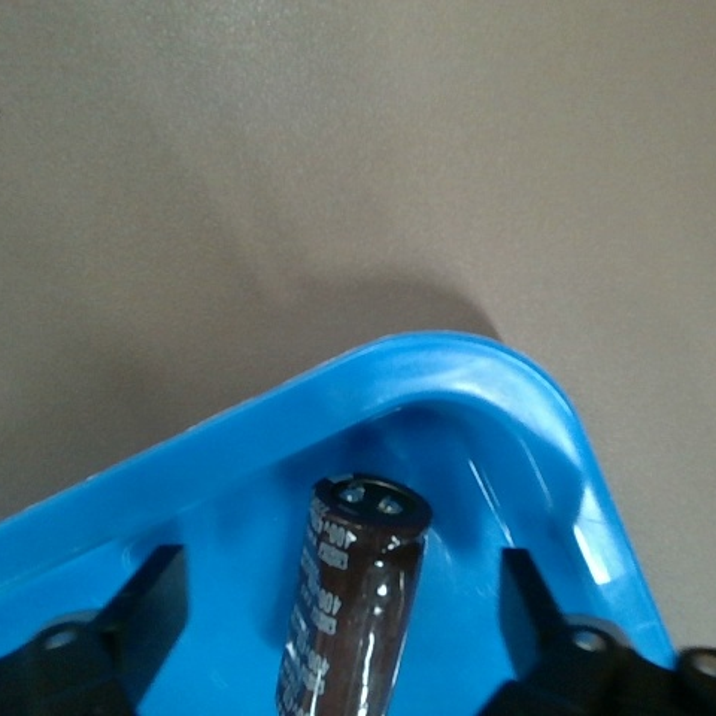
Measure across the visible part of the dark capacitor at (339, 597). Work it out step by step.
True span ≈ 2.8 cm
Edge pixels: (295, 589), (411, 611)
Span in the image = √((411 - 295)² + (611 - 589)²) = 118 px
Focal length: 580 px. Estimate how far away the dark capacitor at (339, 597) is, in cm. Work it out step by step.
Depth = focal length · true span / span in the image = 580 · 2.8 / 118 = 13.8 cm
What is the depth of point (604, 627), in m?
0.132
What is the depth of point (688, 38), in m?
0.137
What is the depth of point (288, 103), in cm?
13.5
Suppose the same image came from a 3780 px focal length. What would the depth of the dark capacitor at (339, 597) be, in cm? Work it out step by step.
Depth = focal length · true span / span in the image = 3780 · 2.8 / 118 = 89.7 cm
